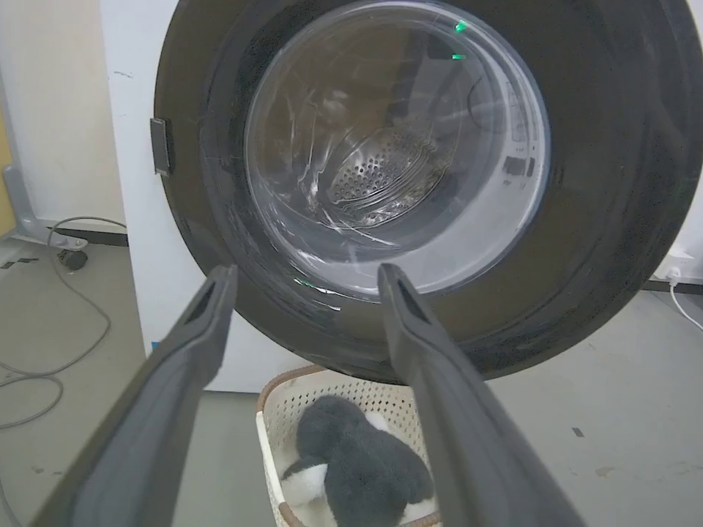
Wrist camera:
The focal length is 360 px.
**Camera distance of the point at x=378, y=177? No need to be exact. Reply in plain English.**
The range from the camera to the point at x=378, y=177 is 0.50 m.

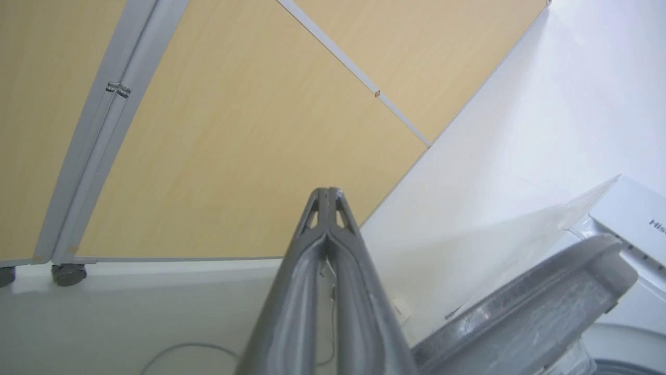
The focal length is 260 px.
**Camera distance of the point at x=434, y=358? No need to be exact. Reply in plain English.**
The range from the camera to the point at x=434, y=358 is 0.14 m.

